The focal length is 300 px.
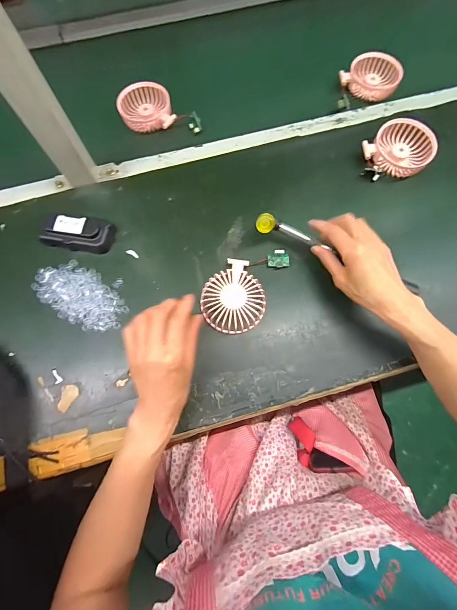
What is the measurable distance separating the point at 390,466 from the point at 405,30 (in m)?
1.12

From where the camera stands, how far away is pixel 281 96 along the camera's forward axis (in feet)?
3.51

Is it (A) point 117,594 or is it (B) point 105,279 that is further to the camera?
(B) point 105,279

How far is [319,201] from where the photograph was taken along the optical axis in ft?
1.55

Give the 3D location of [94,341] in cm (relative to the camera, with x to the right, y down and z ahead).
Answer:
(-18.2, 4.9, 41.0)

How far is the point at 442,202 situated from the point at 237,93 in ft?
2.91

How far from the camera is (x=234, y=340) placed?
412 millimetres

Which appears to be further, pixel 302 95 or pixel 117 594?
pixel 302 95

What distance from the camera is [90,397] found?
15.55 inches

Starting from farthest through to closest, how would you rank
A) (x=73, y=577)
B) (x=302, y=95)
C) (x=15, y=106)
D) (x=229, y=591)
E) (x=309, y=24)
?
1. (x=302, y=95)
2. (x=309, y=24)
3. (x=15, y=106)
4. (x=73, y=577)
5. (x=229, y=591)

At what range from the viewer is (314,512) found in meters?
0.31

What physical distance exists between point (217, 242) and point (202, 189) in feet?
0.32

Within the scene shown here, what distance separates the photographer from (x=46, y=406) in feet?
1.29

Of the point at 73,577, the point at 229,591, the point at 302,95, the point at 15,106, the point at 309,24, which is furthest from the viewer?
the point at 302,95

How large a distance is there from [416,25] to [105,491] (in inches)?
50.37

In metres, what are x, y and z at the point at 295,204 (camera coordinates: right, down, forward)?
(0.103, -0.155, 0.466)

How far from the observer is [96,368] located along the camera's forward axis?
15.88 inches

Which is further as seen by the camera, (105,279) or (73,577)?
(105,279)

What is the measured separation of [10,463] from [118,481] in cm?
14.8

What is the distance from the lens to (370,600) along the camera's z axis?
232mm

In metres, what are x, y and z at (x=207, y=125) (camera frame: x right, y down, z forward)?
(-0.078, -0.669, 1.121)

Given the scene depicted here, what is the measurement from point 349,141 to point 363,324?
0.960 ft

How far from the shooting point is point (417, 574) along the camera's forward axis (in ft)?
0.71
